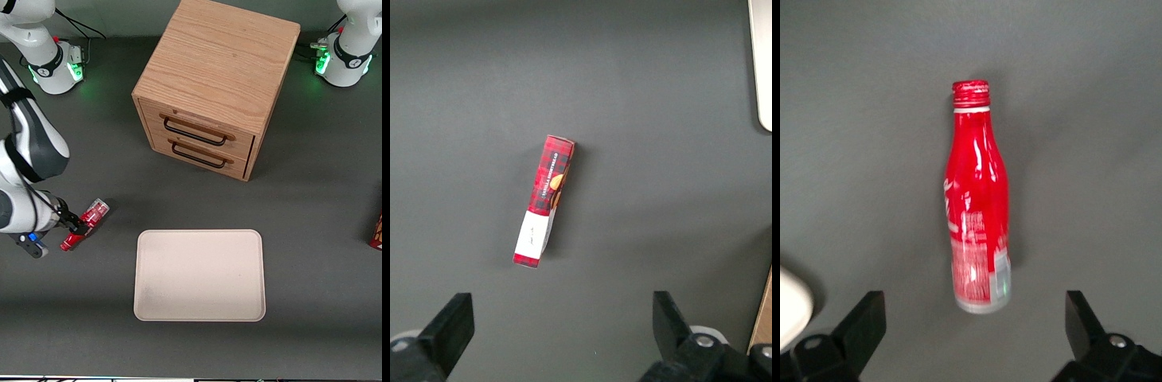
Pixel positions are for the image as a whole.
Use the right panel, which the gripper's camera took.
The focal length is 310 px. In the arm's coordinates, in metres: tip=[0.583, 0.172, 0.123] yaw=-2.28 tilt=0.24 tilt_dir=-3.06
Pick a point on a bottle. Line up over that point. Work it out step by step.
Bottle: at (976, 224)
Going straight down, the gripper lands at: (959, 231)
Offset right in the picture: about 0.013 m
Offset up in the picture: about 0.007 m
Picture right, in the arm's axes = (cos(yaw), sin(yaw)) = (cos(-2.28), sin(-2.28)) = (-0.651, -0.759)
Picture up, in the arm's axes = (-sin(yaw), cos(yaw)) = (0.759, -0.651)
Move = offset right * picture right + offset up * picture up = 0.013 * (-0.651, -0.759) + 0.007 * (0.759, -0.651) = (-0.003, -0.014) m
Goal = tip + move = (0.583, 0.172) + (-0.003, -0.014) = (0.580, 0.158) m
Distance to move = sqrt((-0.003)^2 + (-0.014)^2) = 0.014 m
Already lined up (within 0.02 m)? 0.014 < 0.02, so yes
